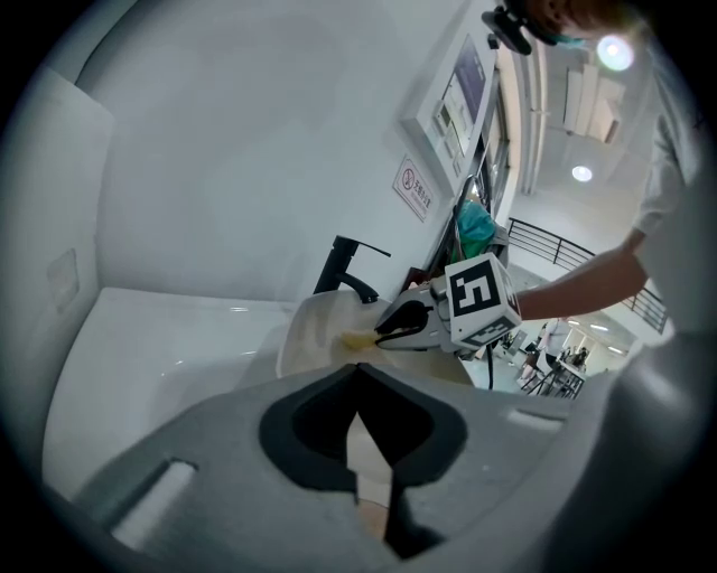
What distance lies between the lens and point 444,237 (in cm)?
70.3

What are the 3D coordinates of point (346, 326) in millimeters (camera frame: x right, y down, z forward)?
(-25, 83, 325)

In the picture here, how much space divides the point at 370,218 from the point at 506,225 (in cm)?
549.5

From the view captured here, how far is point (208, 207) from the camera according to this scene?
0.191 m

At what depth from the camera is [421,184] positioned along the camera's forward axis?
0.514m

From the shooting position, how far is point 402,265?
0.643m

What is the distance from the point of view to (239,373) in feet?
0.545

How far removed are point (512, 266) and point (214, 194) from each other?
5694 millimetres

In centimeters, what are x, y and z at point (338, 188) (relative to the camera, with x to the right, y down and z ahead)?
(-4.4, -20.6, 33.4)

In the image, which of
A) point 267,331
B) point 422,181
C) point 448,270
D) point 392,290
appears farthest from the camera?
point 392,290

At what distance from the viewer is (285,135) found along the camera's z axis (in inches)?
8.48

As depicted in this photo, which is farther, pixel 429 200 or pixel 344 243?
pixel 429 200

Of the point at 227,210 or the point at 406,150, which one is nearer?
the point at 227,210

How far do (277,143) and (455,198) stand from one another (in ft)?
2.397

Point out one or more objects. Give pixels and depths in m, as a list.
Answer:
- sponge [356, 339]: 0.291 m

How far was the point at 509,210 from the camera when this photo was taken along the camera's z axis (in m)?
3.502

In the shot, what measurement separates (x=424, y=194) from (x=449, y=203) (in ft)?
0.654

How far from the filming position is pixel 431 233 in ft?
2.273
